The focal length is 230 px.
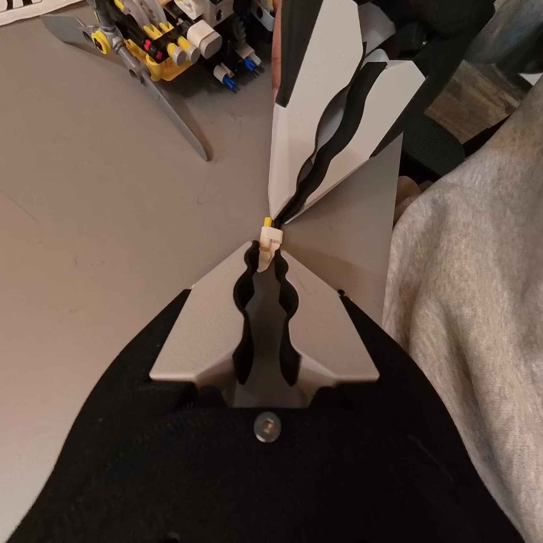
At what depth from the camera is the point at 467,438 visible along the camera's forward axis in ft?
0.46

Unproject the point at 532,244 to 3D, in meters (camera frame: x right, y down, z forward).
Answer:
(0.179, -0.018, 0.156)

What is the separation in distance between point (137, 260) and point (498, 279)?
23.5cm

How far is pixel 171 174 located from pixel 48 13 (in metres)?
0.12

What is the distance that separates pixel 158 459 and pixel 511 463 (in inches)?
6.85

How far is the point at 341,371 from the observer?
66mm

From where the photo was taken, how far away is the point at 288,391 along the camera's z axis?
0.458ft

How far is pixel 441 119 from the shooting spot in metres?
1.55

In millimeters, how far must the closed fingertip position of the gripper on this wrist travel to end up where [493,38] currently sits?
260

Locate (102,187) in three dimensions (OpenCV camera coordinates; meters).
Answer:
(-0.096, -0.048, 0.130)

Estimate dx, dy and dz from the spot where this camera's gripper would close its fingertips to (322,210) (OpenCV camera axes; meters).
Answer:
(0.040, -0.033, 0.025)

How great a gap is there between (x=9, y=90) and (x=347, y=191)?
0.717 feet

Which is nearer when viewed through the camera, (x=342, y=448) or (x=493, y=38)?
(x=342, y=448)

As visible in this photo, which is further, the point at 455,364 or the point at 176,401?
the point at 455,364

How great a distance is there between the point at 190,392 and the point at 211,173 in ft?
0.45

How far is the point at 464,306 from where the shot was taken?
0.14 meters

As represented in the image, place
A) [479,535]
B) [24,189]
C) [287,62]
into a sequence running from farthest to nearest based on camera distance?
[24,189] > [287,62] > [479,535]

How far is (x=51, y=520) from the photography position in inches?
1.59

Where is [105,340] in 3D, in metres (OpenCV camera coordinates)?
(-0.084, 0.035, 0.115)

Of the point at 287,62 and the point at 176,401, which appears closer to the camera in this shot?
the point at 176,401

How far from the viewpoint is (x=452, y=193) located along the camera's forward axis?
0.19 m

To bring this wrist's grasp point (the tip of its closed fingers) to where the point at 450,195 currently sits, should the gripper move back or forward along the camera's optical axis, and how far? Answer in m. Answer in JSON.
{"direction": "forward", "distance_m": 0.042}

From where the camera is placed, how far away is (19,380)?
102 mm

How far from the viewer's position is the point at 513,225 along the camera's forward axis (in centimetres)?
17.3

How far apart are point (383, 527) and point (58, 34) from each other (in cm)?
25.3

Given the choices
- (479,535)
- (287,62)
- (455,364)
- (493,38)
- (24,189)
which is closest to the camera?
(479,535)

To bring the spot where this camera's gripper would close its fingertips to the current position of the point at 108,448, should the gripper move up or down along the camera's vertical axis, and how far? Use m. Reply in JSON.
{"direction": "down", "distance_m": 0.053}
